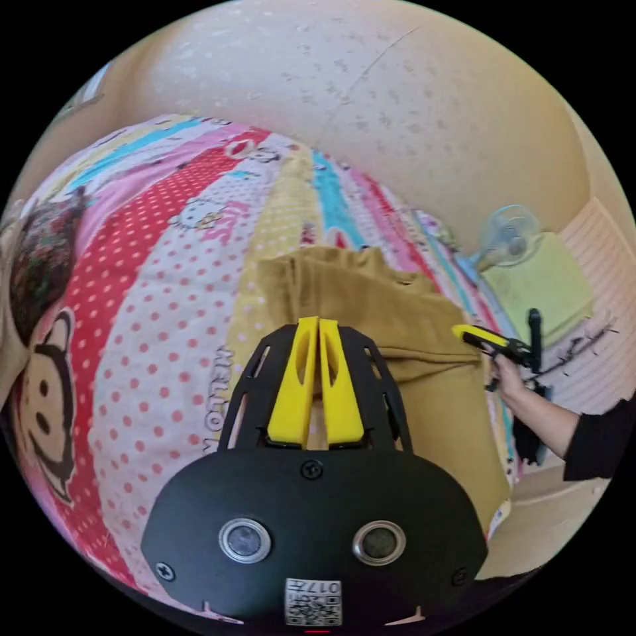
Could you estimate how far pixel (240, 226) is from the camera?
The camera is 19.6 centimetres from pixel (240, 226).
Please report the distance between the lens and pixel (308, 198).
The depth is 33.1 centimetres.
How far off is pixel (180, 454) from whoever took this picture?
8.3 centimetres from the camera.
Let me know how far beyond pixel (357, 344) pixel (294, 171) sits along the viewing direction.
28.8 centimetres.
